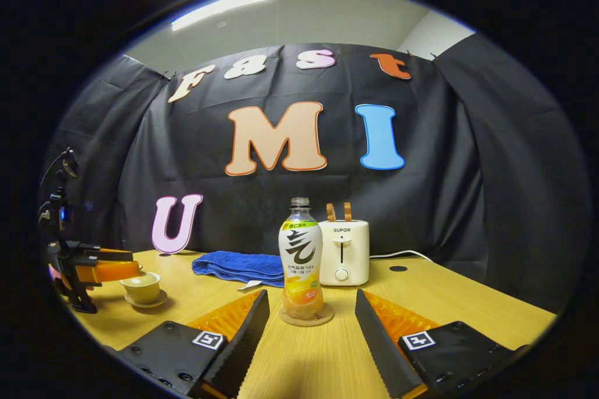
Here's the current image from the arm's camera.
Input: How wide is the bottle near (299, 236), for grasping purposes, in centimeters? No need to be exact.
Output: 5 centimeters
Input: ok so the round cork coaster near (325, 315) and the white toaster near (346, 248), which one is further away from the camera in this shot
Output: the white toaster
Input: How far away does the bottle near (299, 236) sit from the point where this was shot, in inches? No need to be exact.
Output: 9 inches
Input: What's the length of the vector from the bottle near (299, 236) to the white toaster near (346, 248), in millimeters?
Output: 188 millimeters
